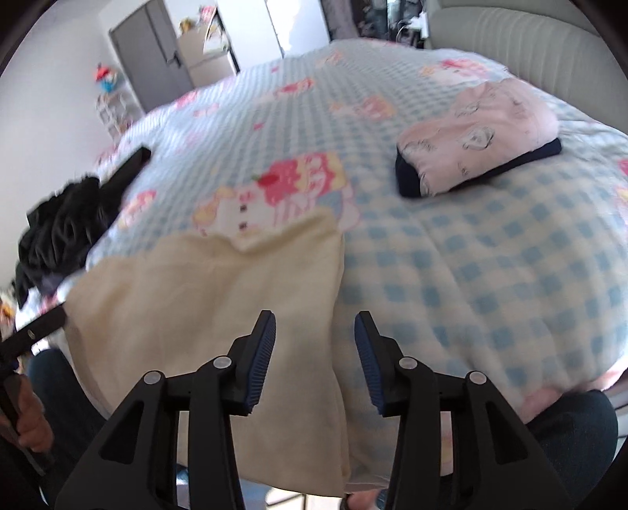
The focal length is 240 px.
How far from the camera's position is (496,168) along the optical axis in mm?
179

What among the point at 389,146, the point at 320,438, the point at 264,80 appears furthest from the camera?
the point at 264,80

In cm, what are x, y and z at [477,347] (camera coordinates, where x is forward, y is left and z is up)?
(12.7, -11.1, -6.2)

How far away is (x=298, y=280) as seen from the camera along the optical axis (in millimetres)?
177

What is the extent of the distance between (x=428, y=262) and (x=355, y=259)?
0.200 ft

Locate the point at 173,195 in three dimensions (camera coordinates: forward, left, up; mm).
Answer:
(396, 267, 115)

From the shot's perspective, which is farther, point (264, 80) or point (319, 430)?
point (264, 80)

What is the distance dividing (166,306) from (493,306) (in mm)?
256

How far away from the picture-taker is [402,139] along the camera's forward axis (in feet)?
0.897

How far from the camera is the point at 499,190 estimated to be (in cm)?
17.1

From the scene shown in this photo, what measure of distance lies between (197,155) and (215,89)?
718 millimetres

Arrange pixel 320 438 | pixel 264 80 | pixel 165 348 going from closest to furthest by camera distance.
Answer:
pixel 320 438 → pixel 165 348 → pixel 264 80

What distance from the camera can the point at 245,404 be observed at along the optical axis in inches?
2.57

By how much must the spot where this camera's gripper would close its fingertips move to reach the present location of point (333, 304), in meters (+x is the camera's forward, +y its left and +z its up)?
(0.034, -0.012, 0.003)

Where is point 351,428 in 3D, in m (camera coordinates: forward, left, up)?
(0.130, -0.026, -0.117)

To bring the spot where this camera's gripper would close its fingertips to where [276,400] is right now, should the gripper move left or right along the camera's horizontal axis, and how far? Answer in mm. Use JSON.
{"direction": "left", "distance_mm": 25}

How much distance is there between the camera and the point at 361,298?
0.179 metres

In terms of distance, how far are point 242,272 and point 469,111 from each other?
30.1 cm

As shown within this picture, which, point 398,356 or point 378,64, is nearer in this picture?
point 398,356

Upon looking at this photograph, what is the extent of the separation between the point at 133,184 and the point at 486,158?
780mm

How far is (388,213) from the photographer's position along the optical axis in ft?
0.750

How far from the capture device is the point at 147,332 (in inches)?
6.52

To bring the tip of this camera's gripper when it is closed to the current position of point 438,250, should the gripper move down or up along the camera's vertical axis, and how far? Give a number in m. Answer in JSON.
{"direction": "up", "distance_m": 0.041}

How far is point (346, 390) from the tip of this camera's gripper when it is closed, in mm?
62

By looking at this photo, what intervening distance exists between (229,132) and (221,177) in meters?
0.246

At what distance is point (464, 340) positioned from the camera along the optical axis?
13.4cm

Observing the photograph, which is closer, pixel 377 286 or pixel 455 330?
pixel 455 330
